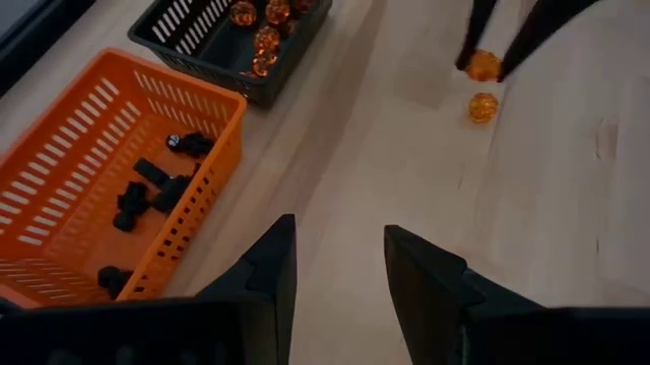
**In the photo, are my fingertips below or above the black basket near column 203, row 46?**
Below.

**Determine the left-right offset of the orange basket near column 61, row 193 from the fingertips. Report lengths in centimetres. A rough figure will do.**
Left: 19 centimetres.

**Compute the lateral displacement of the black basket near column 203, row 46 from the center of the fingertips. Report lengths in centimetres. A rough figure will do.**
Left: 12 centimetres.

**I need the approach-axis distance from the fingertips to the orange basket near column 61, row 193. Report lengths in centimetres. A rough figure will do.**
Around 11 centimetres.

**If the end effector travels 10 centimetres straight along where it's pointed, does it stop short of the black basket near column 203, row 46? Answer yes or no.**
Yes.

